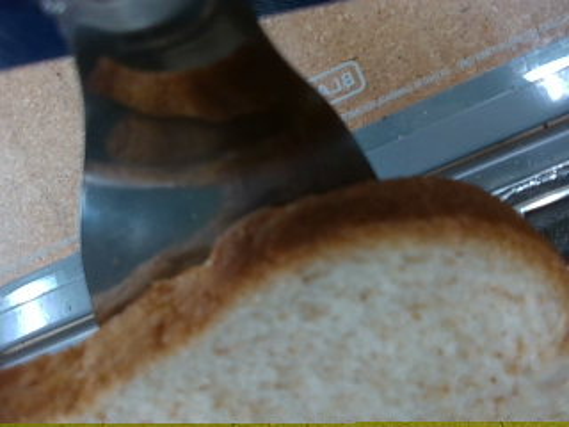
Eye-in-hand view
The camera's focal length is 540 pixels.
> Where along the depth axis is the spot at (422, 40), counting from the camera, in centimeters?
about 23.8 cm
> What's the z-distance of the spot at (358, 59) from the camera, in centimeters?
about 24.2 cm
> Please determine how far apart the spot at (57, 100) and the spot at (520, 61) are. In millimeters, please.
about 203 mm
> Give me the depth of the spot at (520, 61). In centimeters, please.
about 17.4 cm
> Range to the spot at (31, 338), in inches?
about 8.1 in
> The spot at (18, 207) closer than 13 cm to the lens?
nope
